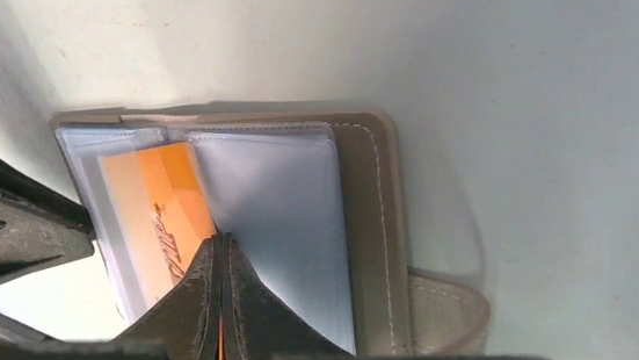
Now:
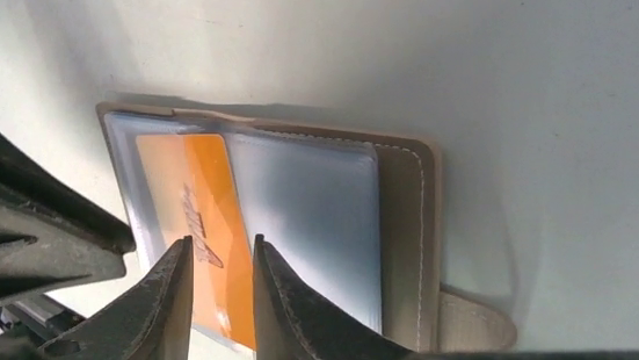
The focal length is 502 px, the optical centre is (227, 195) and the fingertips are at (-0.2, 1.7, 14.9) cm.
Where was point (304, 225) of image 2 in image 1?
[268, 219]
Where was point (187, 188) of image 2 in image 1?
[147, 194]
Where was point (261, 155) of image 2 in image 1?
[217, 150]
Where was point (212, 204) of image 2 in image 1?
[175, 208]
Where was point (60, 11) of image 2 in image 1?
out of view
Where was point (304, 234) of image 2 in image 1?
[269, 227]
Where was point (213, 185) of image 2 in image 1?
[170, 190]
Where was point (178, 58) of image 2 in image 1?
[111, 66]
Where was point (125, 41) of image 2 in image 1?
[57, 55]
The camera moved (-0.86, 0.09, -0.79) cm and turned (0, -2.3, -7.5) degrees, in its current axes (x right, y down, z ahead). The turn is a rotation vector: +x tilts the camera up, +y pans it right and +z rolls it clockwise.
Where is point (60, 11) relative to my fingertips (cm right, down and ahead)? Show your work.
Match in image 1: out of view, so can't triangulate
Depth by eye ≈ 23.4 cm
Right of the camera = (x - centre x) × depth / focal length = (60 - 227) × 23.4 / 502 = -7.8 cm
Down from the camera = (y - centre y) × depth / focal length = (11 - 195) × 23.4 / 502 = -8.6 cm
Offset = (right, down, depth) - fingertips = (-7.8, -8.6, 23.4) - (-0.2, 1.7, 14.9) = (-7.6, -10.3, 8.5) cm
Between the fingers? no
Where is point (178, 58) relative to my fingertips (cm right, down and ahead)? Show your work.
Match in image 1: (111, 66)
Lens distortion: small
With the camera's turn undone = (111, 66) rotated by (0, 2.3, 7.5) degrees = (150, 54)
Parallax in x = 150 - 178 = -28 px
Pixels from centre = 150 - 227 = -77 px
Depth = (focal length × move right - pixels from centre × move ahead) / parallax = (502 × (-0.86) - (-77) × (-0.79)) / (-28) = (-431.72 - 60.83) / (-28) = -492.55 / (-28) = 17.6 cm
Right of the camera = (x - centre x) × depth / focal length = (178 - 227) × 17.6 / 502 = -1.7 cm
Down from the camera = (y - centre y) × depth / focal length = (58 - 195) × 17.6 / 502 = -4.8 cm
Offset = (right, down, depth) - fingertips = (-1.7, -4.8, 17.6) - (-0.2, 1.7, 14.9) = (-1.5, -6.5, 2.7) cm
Between the fingers? no
